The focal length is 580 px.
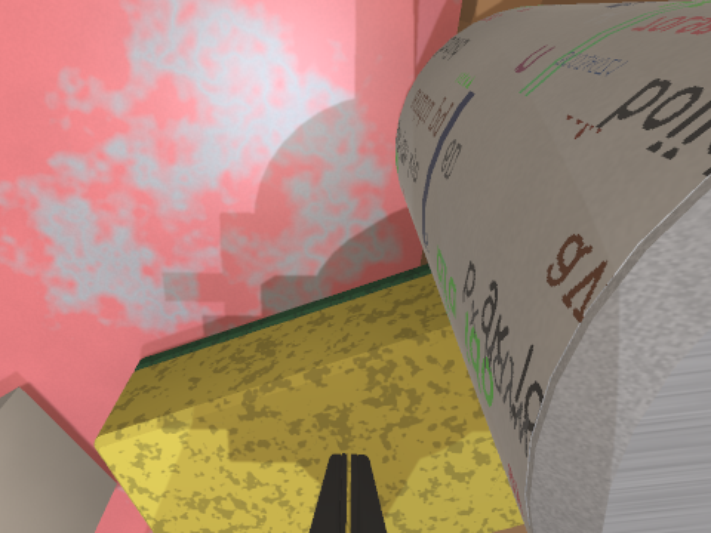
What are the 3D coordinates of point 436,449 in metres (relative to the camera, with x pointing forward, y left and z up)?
(0.146, -0.020, -0.046)

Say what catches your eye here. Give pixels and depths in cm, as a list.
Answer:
- can [628, 255]: 3.9 cm
- sponge [304, 401]: 13.9 cm

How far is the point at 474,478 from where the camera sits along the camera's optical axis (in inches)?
5.91

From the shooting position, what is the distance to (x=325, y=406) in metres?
0.139

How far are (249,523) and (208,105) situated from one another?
0.111m

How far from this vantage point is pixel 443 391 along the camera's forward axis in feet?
0.455

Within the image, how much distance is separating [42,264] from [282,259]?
0.228 feet

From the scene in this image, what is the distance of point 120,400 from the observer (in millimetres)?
157

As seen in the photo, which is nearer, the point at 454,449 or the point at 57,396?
the point at 454,449

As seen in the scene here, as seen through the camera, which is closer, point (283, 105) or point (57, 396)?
point (283, 105)

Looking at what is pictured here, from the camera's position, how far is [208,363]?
0.519 feet

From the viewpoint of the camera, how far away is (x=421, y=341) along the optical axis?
0.134 metres

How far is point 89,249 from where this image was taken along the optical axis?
162 millimetres

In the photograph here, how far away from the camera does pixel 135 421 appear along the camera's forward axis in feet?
0.472

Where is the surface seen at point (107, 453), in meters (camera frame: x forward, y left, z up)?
(0.143, 0.063, -0.047)

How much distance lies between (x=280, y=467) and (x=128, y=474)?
0.039 meters
